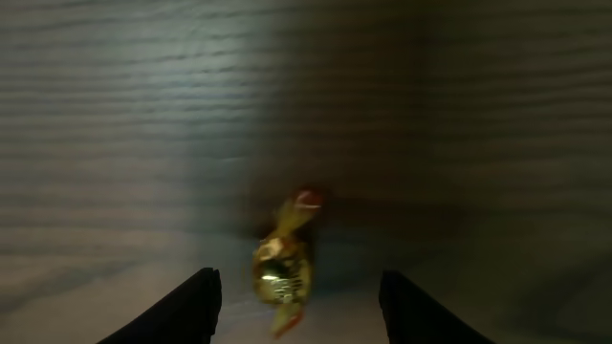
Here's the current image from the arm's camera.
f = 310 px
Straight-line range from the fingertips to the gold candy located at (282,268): 0.008 metres.
